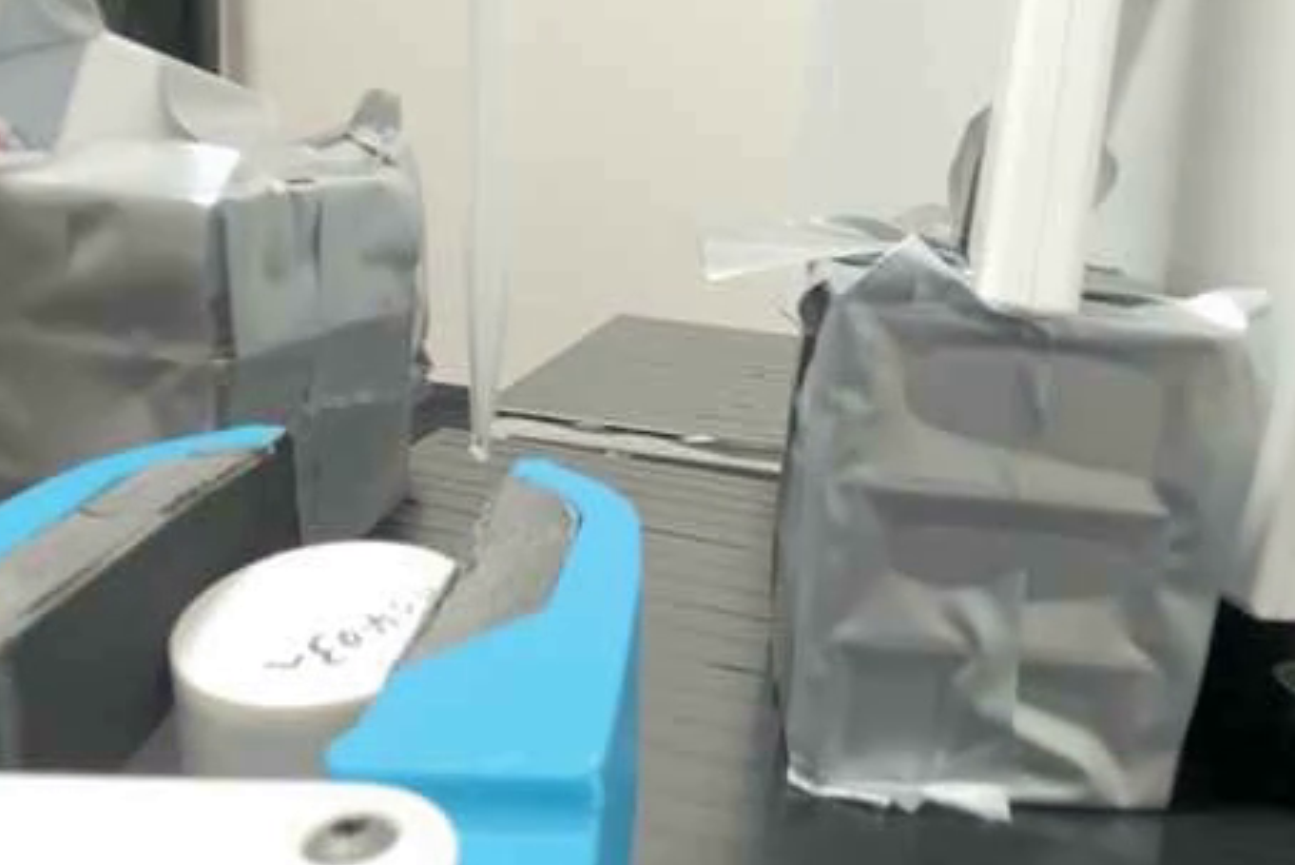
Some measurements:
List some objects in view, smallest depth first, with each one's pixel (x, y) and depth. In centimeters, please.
- gray tape-wrapped block: [1002, 538]; 26.8 cm
- black flat panel: [731, 386]; 62.4 cm

